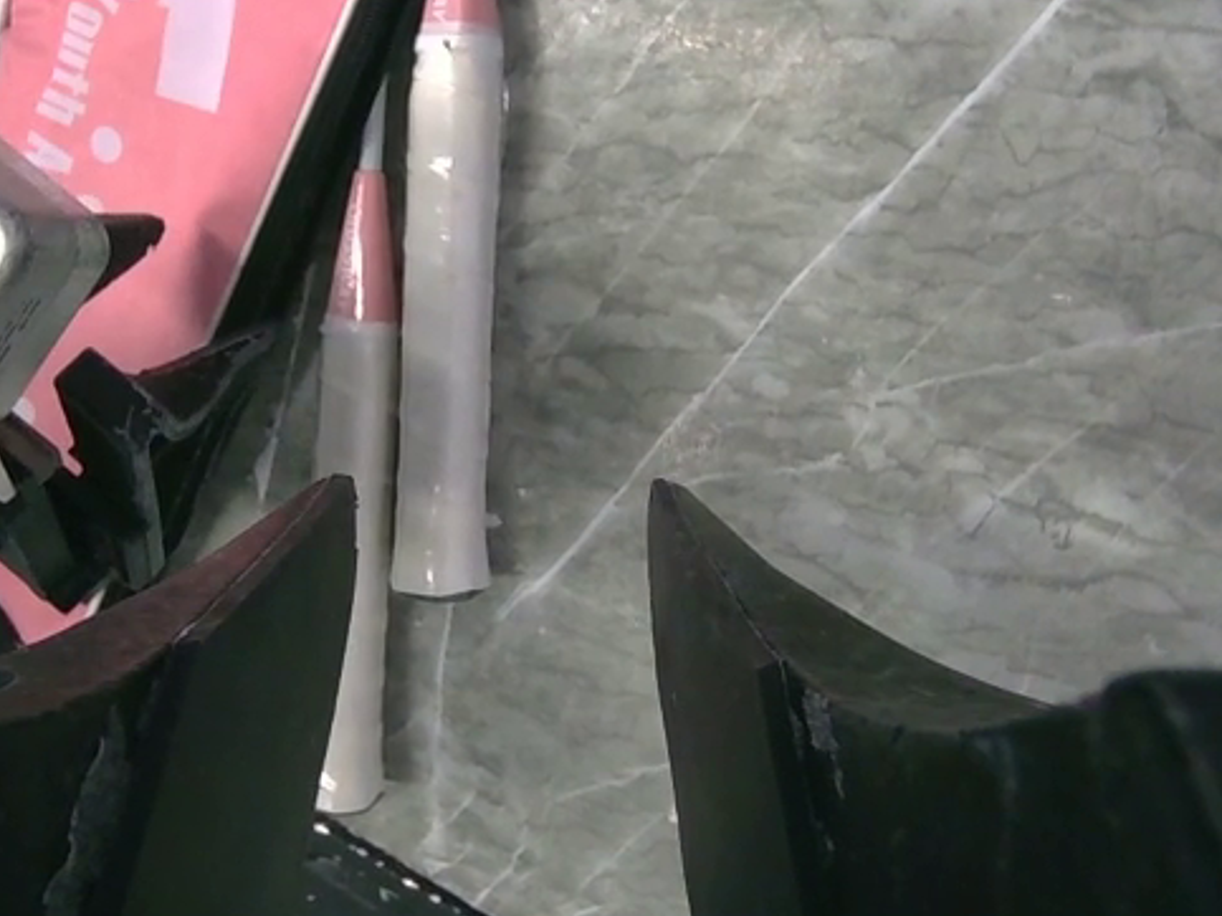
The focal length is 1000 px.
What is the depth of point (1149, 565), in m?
0.240
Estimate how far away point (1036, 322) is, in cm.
24.3
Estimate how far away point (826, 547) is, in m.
0.271
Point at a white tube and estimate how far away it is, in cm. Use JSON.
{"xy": [454, 122], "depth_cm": 27.5}
